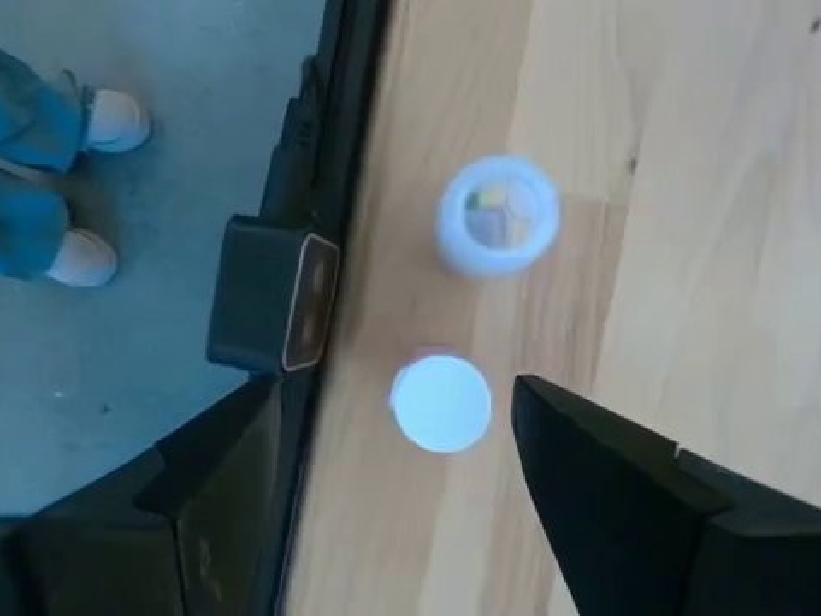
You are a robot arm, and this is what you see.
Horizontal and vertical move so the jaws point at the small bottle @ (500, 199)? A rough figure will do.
Roughly 3 cm right and 3 cm up.
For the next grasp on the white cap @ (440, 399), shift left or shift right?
From what I can see, right.
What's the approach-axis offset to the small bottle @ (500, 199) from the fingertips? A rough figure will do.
Something like 5 cm.
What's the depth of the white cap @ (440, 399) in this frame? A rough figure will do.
Depth: 15 cm.
